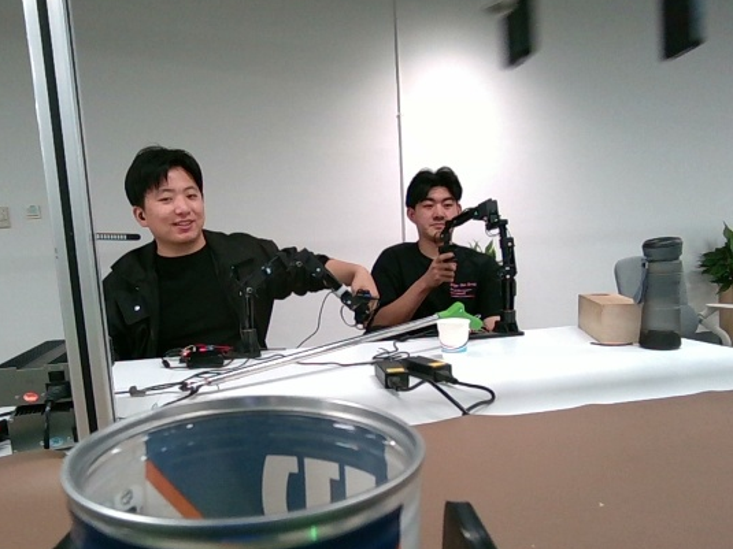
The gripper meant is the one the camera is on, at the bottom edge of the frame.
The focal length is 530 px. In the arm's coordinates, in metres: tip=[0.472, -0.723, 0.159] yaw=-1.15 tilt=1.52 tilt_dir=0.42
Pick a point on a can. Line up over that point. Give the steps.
Can: at (244, 523)
Going straight down, the gripper lands at: (287, 530)
Gap right in the image ≈ 0.000 m
Gap up in the image ≈ -0.071 m
Image right, in the arm's axes = (cos(yaw), sin(yaw)) = (cos(-1.15), sin(-1.15)) = (0.408, -0.913)
Image up, in the arm's axes = (-sin(yaw), cos(yaw)) = (0.913, 0.408)
Move = gap right × image right + gap up × image up = 0.000 × (0.408, -0.913) + (-0.071) × (0.913, 0.408) = (-0.065, -0.029) m
New position = tip + move = (0.472, -0.723) + (-0.065, -0.029) = (0.407, -0.752) m
Length of the move = √((-0.065)² + (-0.029)²) = 0.071 m
Lined up before moving (within 0.02 m)? 0.071 ≥ 0.02, so no
